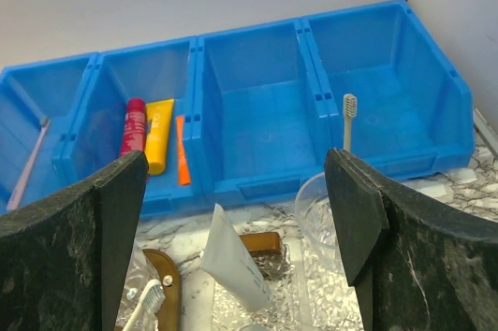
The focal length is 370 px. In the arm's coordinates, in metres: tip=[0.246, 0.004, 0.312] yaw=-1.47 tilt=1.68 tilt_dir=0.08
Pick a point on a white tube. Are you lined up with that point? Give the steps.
White tube: at (232, 259)
Going straight down, the gripper lands: below the image
Error right in the image ≈ -0.048 m
Error up in the image ≈ 0.032 m
Image right, in the arm's axes = (cos(yaw), sin(yaw)) = (cos(-1.47), sin(-1.47)) = (0.101, -0.995)
Image up, in the arm's axes = (-sin(yaw), cos(yaw)) = (0.995, 0.101)
Move = error right × image right + error up × image up = -0.048 × (0.101, -0.995) + 0.032 × (0.995, 0.101) = (0.027, 0.051) m
Goal = tip + move = (0.246, 0.004) + (0.027, 0.051) = (0.273, 0.055) m
Length of the move = √(0.027² + 0.051²) = 0.058 m
Lined up (within 0.02 m)? 0.058 ≥ 0.02, so no
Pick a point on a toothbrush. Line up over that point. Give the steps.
Toothbrush: at (349, 119)
Going straight down, the gripper lands: below the image
Error right in the image ≈ 0.068 m
Error up in the image ≈ 0.152 m
Image right, in the arm's axes = (cos(yaw), sin(yaw)) = (cos(-1.47), sin(-1.47)) = (0.101, -0.995)
Image up, in the arm's axes = (-sin(yaw), cos(yaw)) = (0.995, 0.101)
Move = error right × image right + error up × image up = 0.068 × (0.101, -0.995) + 0.152 × (0.995, 0.101) = (0.158, -0.052) m
Goal = tip + move = (0.246, 0.004) + (0.158, -0.052) = (0.404, -0.048) m
Length of the move = √(0.158² + (-0.052)²) = 0.166 m
Lined up already (within 0.02 m)? 0.166 ≥ 0.02, so no
